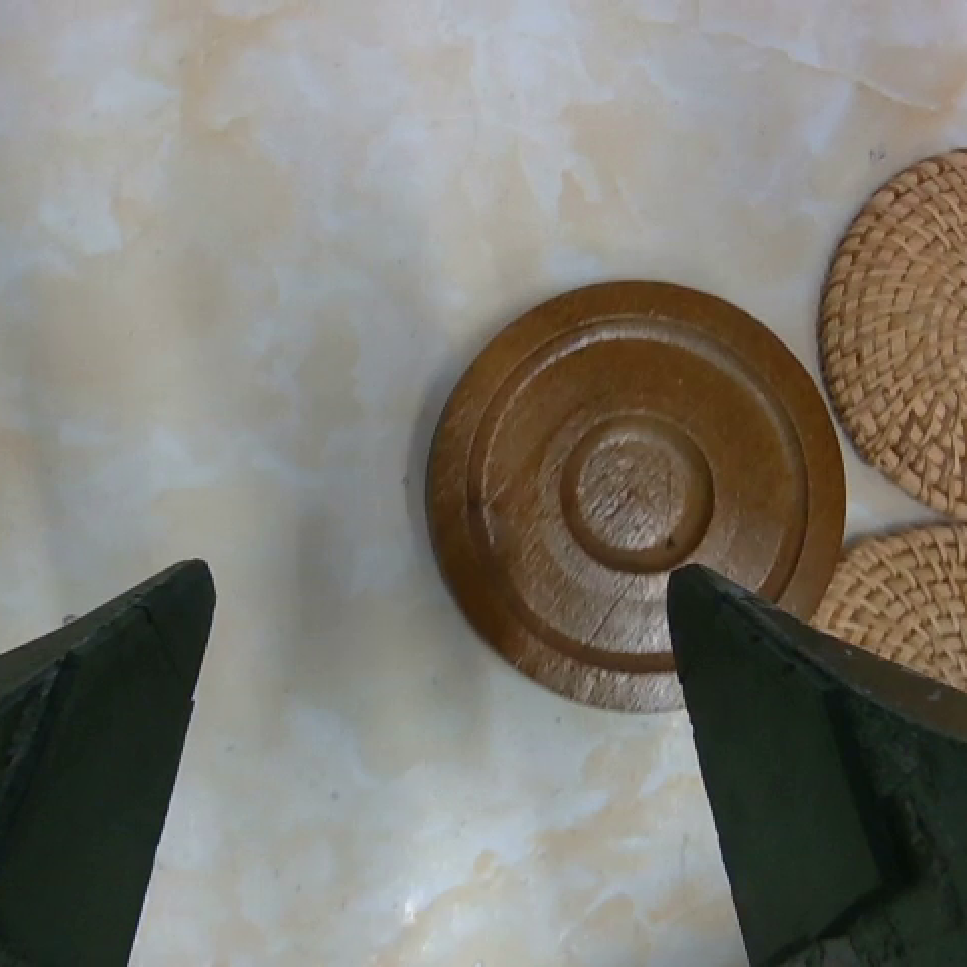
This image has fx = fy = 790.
what's the side-to-side gap from the fingers to the dark wooden coaster seen at [633, 434]
a. right 5.0 cm b. left 5.0 cm

a. right 5.0 cm

Distance from the jaw tips to the dark wooden coaster seen at [633, 434] along the approach axis?
a. 9.8 cm b. 6.0 cm

b. 6.0 cm

how far sideways is the tan woven round coaster seen at [945, 293] from the tool tip
a. left 13.9 cm b. right 13.9 cm

b. right 13.9 cm

If we only count the gripper's forward direction, how far is the tan woven round coaster seen at [945, 293] from the fingertips?
a. 19.1 cm b. 10.0 cm

b. 10.0 cm

